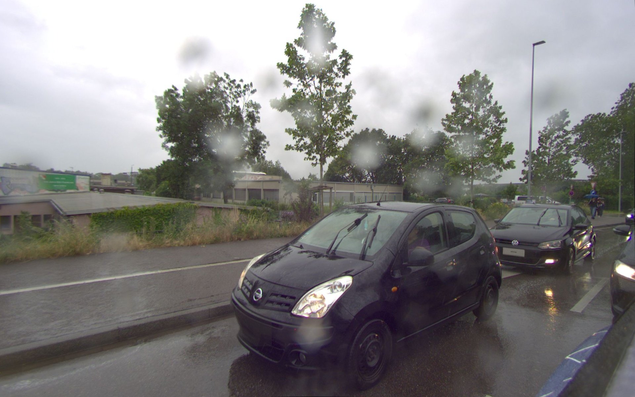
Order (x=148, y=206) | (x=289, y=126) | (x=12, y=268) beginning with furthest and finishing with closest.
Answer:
(x=148, y=206) > (x=289, y=126) > (x=12, y=268)

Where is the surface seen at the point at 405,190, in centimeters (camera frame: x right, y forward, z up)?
(2038, 7239, 95)

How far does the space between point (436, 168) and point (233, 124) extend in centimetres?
5251

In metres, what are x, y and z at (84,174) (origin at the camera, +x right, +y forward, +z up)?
(-32.95, 47.27, 2.83)

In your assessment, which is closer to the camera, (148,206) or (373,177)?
(148,206)

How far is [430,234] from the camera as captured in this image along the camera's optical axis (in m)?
4.29

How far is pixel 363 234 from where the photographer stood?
4630mm

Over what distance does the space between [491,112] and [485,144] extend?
207 cm

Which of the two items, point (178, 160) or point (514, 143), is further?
point (178, 160)

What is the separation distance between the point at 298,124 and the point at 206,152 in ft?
76.4

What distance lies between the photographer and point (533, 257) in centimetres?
666

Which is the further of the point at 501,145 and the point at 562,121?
the point at 562,121

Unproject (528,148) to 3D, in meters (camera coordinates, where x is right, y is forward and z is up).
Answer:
(18.16, 27.72, 3.80)

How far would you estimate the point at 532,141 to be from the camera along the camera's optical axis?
2362 centimetres

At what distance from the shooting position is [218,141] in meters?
34.4

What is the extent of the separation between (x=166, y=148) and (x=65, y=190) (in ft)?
76.0

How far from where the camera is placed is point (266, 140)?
37.8m

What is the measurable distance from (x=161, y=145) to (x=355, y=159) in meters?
51.9

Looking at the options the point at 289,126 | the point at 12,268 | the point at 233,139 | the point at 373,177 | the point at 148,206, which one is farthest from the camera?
the point at 373,177

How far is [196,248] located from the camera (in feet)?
24.9

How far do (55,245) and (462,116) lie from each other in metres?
20.0

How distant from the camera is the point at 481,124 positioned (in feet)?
66.8

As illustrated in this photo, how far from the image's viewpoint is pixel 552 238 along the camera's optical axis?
6507 millimetres
